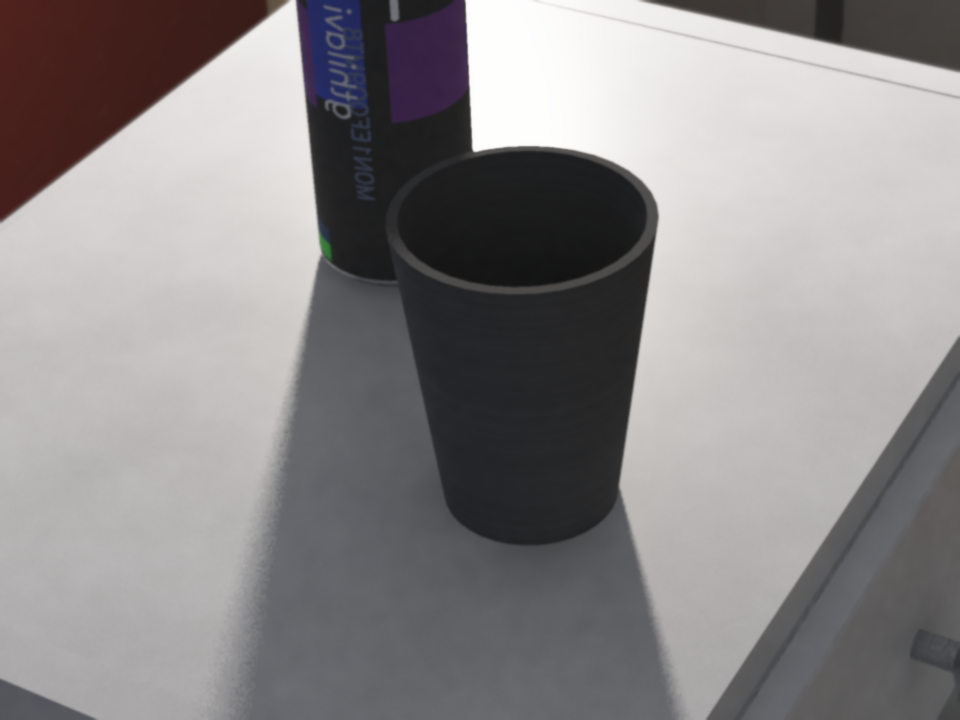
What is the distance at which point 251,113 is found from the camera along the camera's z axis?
0.83m

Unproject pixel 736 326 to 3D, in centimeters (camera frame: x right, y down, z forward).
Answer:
(8.1, -1.1, 70.7)

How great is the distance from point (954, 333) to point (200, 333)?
239 mm

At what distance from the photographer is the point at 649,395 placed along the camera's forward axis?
680 millimetres

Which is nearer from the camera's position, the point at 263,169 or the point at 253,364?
the point at 253,364

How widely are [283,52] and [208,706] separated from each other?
1.151 ft

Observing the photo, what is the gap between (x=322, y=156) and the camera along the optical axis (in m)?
0.71

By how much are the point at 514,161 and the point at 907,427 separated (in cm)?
15.1

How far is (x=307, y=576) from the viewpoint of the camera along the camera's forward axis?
62.0 centimetres

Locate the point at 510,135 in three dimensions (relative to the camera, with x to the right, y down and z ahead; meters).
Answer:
(0.011, -0.081, 0.806)

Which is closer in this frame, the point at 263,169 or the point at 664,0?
the point at 263,169

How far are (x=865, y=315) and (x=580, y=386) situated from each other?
0.15 metres

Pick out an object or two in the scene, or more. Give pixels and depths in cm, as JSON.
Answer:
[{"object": "cup", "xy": [525, 350], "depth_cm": 57.5}]

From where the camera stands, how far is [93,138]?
79.96 inches

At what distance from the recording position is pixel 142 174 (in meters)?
0.80

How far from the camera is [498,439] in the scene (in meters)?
0.60

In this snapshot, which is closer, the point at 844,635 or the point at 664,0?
the point at 844,635

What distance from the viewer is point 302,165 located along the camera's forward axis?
79.5 cm
